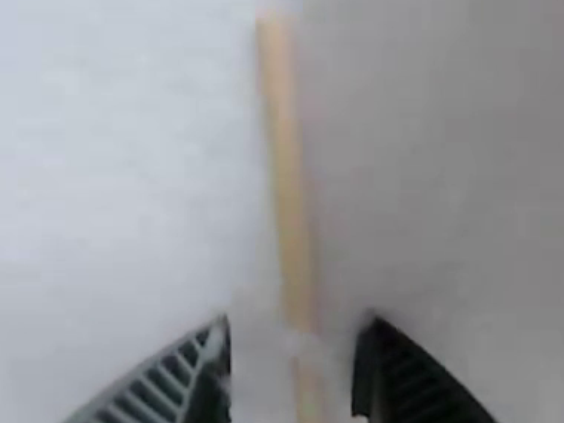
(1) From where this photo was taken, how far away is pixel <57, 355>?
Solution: 14.5 cm
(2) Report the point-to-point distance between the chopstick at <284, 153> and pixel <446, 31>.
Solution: 3.5 cm
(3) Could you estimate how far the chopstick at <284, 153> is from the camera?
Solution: 12.4 cm
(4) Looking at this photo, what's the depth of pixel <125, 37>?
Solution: 11.7 cm
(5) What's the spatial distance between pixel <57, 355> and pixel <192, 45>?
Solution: 7.4 cm
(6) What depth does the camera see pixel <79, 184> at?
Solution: 12.8 cm
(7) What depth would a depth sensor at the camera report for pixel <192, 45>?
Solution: 11.7 cm
